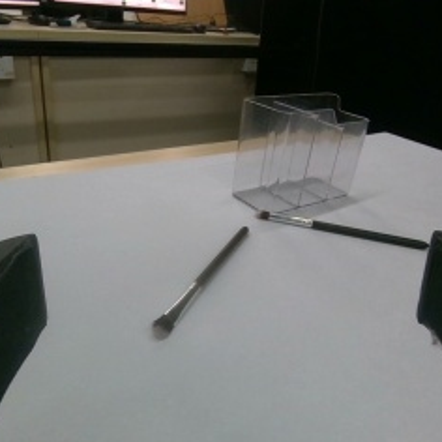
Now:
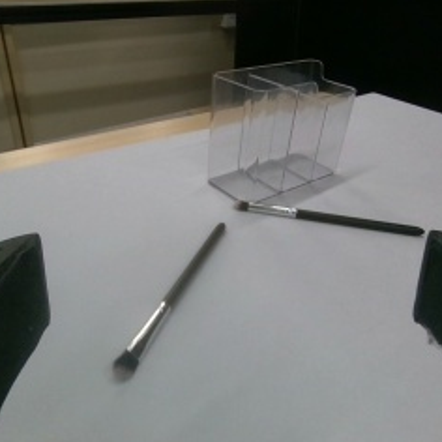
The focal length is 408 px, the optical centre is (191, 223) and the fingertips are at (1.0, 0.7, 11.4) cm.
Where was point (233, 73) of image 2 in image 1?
[260, 99]
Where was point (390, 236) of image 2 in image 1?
[397, 248]
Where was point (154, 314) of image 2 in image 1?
[188, 289]
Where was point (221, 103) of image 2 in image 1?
[248, 133]
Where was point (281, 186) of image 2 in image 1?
[299, 202]
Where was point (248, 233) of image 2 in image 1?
[268, 237]
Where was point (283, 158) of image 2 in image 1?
[301, 180]
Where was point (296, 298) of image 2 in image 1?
[312, 290]
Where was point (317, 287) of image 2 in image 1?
[330, 283]
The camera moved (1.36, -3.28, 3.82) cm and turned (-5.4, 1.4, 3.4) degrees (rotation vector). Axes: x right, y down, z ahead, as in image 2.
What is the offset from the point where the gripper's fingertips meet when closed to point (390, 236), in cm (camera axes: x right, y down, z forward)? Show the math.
Match in image 1: (397, 248)
Lens distortion: small
With the camera's turn undone = (397, 248) rotated by (5.4, -1.4, -3.4) degrees = (385, 198)
Shift in y = 198 - 236 = -38 px
Pixels from centre = 198 - 223 = -25 px
Depth = (focal length * move down - pixels from centre * move ahead) / shift = (408 * (-3.28) - (-25) * 3.82) / (-38) = (-1338.24 - (-95.5)) / (-38) = -1242.74 / (-38) = 32.7 cm
Right of the camera = (x - centre x) * depth / focal length = (390 - 191) * 32.7 / 408 = 15.9 cm
Down from the camera = (y - centre y) * depth / focal length = (236 - 223) * 32.7 / 408 = 1.0 cm
Offset = (right, down, depth) - fingertips = (15.9, 1.0, 32.7) - (1.0, 0.7, 11.4) = (14.9, 0.3, 21.3) cm
Would closing now pinch that exact spot? no
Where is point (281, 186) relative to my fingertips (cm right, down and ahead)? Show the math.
Match in image 1: (299, 202)
Lens distortion: small
With the camera's turn undone = (299, 202) rotated by (5.4, -1.4, -3.4) degrees = (287, 157)
Shift in y = 157 - 186 = -29 px
Pixels from centre = 157 - 223 = -66 px
Depth = (focal length * move down - pixels from centre * move ahead) / shift = (408 * (-3.28) - (-66) * 3.82) / (-29) = (-1338.24 - (-252.12)) / (-29) = -1086.12 / (-29) = 37.5 cm
Right of the camera = (x - centre x) * depth / focal length = (281 - 191) * 37.5 / 408 = 8.3 cm
Down from the camera = (y - centre y) * depth / focal length = (186 - 223) * 37.5 / 408 = -3.4 cm
Offset = (right, down, depth) - fingertips = (8.3, -3.4, 37.5) - (1.0, 0.7, 11.4) = (7.3, -4.1, 26.1) cm
Would closing now pinch that exact spot? no
